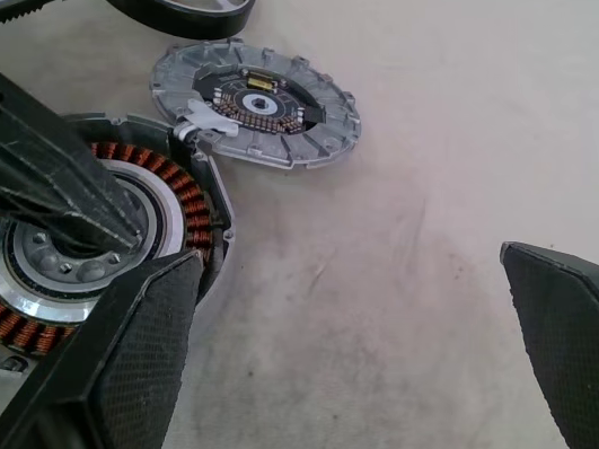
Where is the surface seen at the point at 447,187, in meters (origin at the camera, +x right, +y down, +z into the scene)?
(0.057, -0.014, 0.171)

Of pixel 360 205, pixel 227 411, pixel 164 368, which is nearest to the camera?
pixel 164 368

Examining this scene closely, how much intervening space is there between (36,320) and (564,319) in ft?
0.352

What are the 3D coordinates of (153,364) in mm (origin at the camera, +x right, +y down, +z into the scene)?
(-24, 23, 73)

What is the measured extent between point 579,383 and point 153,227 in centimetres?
9.7

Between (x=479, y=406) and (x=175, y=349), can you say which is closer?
(x=175, y=349)

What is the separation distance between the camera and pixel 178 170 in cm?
12.7

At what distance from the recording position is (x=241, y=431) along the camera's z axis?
11.0 cm

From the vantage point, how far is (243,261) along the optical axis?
135mm

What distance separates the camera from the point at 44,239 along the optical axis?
0.349 feet

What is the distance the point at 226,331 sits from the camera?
0.403ft

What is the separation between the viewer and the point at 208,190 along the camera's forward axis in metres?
0.130

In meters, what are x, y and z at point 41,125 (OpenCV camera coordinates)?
(-0.059, -0.023, 0.102)

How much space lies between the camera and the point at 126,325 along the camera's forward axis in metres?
0.065

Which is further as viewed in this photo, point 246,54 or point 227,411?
point 246,54

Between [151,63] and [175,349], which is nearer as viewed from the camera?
[175,349]

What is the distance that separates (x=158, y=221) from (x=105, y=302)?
4.6 centimetres

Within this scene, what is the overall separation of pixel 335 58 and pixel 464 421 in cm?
15.5

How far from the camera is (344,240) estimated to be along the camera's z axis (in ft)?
0.480

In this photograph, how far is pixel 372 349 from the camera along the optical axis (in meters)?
0.128

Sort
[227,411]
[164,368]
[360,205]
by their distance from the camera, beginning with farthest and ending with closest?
[360,205], [227,411], [164,368]

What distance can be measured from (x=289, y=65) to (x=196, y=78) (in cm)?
3.7
